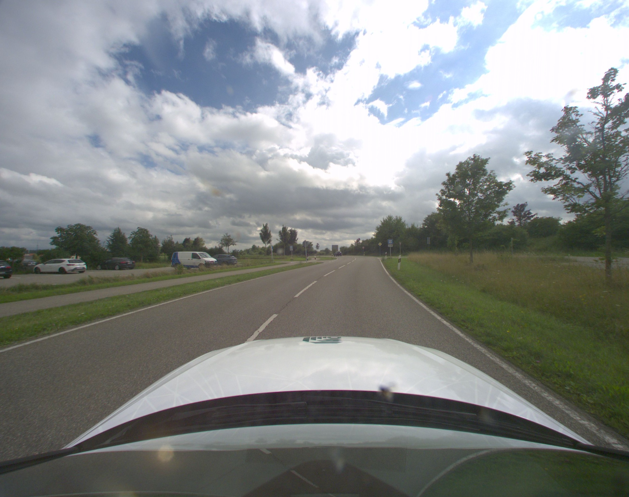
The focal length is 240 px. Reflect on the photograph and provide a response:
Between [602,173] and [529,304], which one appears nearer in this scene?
[529,304]

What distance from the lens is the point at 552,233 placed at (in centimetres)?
3629

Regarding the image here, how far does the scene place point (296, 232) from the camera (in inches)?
2252

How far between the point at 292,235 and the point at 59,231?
37727mm

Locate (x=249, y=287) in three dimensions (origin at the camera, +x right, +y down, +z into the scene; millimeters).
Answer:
(-2787, 1606, 9386)

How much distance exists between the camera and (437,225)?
23.0m

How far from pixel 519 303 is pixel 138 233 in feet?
127

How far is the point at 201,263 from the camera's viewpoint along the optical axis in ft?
75.2

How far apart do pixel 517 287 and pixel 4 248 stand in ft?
127

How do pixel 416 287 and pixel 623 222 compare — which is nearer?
pixel 416 287

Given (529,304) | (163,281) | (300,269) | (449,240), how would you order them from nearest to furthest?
(529,304), (163,281), (300,269), (449,240)

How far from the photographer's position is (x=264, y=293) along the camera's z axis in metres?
8.26

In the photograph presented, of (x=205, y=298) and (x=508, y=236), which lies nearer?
(x=205, y=298)

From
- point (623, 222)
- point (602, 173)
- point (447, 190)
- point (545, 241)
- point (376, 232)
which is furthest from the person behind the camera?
point (376, 232)

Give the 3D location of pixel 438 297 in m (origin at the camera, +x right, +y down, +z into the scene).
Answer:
(3.43, 1.43, 6.74)

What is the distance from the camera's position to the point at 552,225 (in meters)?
35.5

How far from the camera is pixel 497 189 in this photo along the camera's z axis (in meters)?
14.5

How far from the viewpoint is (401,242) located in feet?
144

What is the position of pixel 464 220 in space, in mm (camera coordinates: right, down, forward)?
(9778, -1785, 15833)

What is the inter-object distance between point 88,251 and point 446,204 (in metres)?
38.1

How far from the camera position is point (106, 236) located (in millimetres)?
37880

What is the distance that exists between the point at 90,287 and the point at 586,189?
20.9m

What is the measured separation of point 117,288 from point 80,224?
25.6 metres
